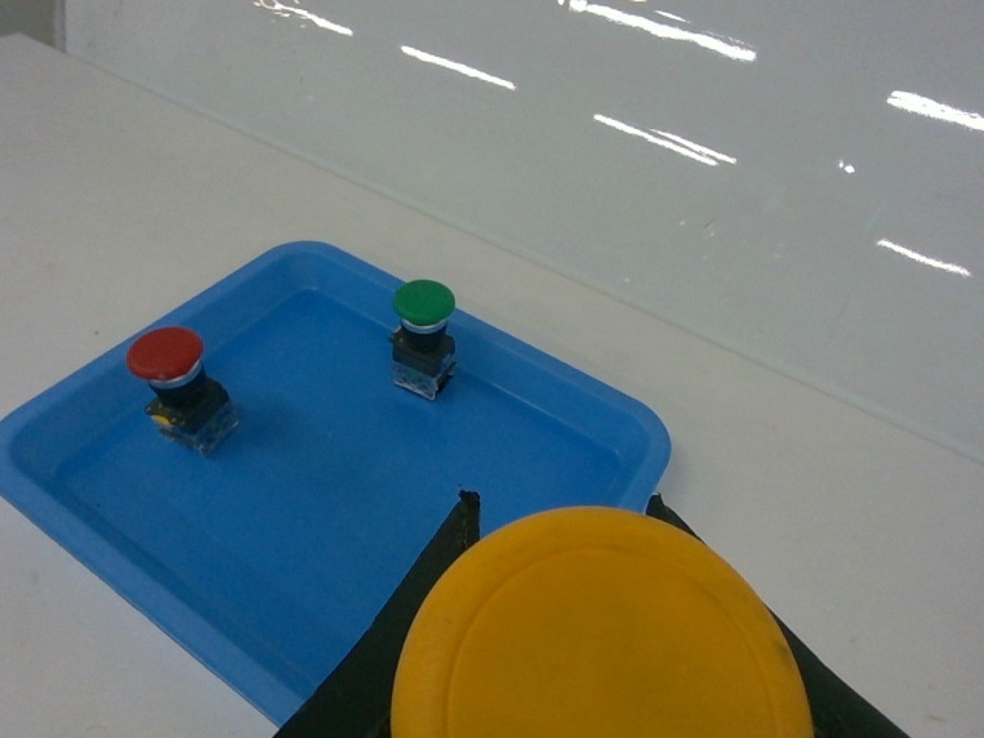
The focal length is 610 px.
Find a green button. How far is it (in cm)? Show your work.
Position in the image: (425, 303)
Endpoints: (394, 302), (454, 302)
Size in the image = 454 - 394 = 60 px
Actual size ~ 3.7 cm
Distance = focal length * actual size / size in the image = 610 * 3.7 / 60 = 37.6 cm
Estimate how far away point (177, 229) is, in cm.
52.9
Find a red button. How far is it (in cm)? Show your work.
Position in the image: (162, 354)
Endpoints: (126, 353), (202, 353)
Size in the image = 202 - 126 = 76 px
Actual size ~ 4.0 cm
Distance = focal length * actual size / size in the image = 610 * 4.0 / 76 = 32.1 cm
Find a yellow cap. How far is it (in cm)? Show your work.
Position in the image: (586, 621)
Endpoints: (414, 622), (774, 622)
Size in the image = 774 - 414 = 360 px
Actual size ~ 3.9 cm
Distance = focal length * actual size / size in the image = 610 * 3.9 / 360 = 6.6 cm
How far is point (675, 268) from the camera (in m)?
0.506
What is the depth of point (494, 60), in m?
0.517
